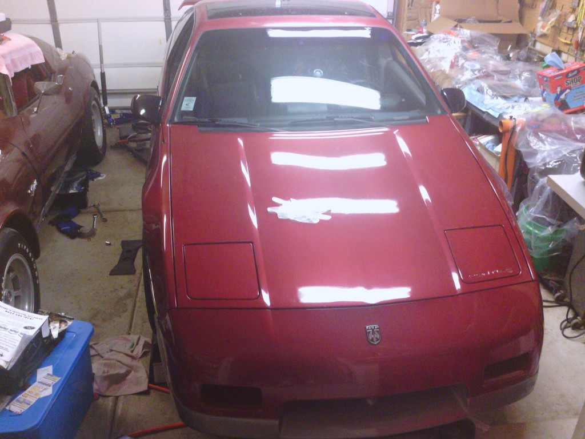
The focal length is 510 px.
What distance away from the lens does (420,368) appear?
1778mm

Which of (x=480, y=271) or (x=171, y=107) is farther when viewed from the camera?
(x=171, y=107)

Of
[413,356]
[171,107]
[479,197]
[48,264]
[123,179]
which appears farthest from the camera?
[123,179]

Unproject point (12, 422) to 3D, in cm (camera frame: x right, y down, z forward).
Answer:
(-103, 74, 189)

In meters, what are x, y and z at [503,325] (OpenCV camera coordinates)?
(0.77, 0.39, 1.87)

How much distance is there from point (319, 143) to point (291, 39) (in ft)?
2.57

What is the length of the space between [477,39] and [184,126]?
3511 mm

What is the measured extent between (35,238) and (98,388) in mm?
995

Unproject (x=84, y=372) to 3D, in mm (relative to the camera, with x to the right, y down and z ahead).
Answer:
(-931, 683, 2297)

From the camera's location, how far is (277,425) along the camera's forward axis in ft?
5.86

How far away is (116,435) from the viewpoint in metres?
2.30

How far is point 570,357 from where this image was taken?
2.78m

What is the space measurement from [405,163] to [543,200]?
1.35 metres

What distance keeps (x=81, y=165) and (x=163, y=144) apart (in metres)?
2.83

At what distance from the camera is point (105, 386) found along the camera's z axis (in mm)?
2549

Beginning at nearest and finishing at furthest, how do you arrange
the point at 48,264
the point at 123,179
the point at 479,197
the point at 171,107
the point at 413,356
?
the point at 413,356 → the point at 479,197 → the point at 171,107 → the point at 48,264 → the point at 123,179

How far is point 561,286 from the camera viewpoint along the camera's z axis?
10.8 ft

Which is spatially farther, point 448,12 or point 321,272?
point 448,12

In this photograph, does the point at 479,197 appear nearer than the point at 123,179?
Yes

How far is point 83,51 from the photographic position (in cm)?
641

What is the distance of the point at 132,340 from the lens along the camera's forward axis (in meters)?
2.82

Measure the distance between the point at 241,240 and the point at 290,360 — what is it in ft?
1.74

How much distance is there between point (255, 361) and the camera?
1747 millimetres
